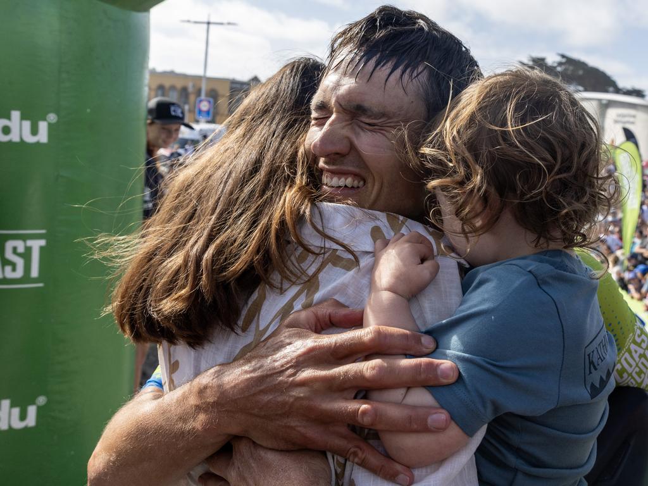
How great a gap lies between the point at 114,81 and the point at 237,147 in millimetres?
1847

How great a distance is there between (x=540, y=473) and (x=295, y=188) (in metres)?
0.87

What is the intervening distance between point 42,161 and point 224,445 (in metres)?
2.09

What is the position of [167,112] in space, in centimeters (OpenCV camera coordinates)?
(-171, -142, 676)

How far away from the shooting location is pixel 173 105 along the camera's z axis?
22.5ft

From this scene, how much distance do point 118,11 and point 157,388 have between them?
2.26 metres

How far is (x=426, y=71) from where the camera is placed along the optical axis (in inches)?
66.4

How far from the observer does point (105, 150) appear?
10.9 ft

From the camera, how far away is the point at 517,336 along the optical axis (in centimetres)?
125

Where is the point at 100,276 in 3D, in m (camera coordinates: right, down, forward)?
(-1.17, 0.18, 3.24)

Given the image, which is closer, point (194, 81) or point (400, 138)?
point (400, 138)

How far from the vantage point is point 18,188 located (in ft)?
9.89

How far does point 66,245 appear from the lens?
3.17m

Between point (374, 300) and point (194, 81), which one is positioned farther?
point (194, 81)

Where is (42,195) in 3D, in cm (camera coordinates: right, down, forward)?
(-140, -24, 309)

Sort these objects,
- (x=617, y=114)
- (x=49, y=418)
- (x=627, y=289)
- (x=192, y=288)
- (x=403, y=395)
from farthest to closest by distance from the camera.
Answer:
(x=617, y=114)
(x=627, y=289)
(x=49, y=418)
(x=192, y=288)
(x=403, y=395)

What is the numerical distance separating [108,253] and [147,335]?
0.49 meters

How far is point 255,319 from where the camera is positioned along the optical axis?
1537 mm

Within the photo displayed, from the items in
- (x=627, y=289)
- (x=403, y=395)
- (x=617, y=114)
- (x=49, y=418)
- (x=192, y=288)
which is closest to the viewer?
(x=403, y=395)

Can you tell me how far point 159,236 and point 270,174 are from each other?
14.5 inches

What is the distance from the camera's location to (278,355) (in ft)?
4.58

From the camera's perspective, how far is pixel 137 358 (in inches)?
206

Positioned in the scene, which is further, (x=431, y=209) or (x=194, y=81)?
(x=194, y=81)
